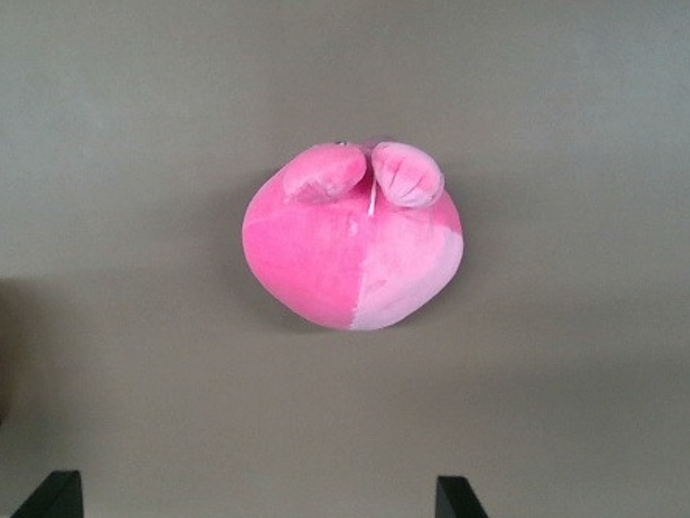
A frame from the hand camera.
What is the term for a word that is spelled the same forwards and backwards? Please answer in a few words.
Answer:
A palindrome
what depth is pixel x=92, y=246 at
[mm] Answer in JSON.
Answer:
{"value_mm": 579}
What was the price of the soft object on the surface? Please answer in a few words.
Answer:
The photo cannot show that.
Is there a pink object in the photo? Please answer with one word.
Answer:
Yes
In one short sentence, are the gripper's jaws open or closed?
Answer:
The gripper's jaws are open.
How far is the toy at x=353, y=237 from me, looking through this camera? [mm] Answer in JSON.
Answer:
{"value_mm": 451}
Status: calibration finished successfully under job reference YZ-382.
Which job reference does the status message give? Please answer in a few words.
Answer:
Job reference YZ-382
